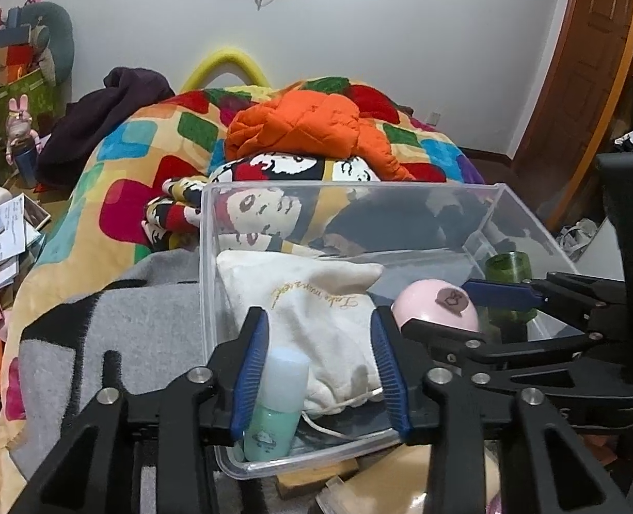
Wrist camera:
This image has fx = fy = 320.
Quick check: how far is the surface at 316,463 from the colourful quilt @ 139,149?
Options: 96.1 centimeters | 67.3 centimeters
67.3 centimeters
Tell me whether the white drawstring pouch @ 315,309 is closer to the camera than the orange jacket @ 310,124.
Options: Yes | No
Yes
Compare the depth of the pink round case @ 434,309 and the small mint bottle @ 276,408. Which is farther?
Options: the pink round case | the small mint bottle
the pink round case
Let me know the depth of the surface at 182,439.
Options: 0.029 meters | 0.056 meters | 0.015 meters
0.056 meters
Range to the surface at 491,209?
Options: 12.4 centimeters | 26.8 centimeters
26.8 centimeters
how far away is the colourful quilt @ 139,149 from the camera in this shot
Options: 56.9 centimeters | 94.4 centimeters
56.9 centimeters
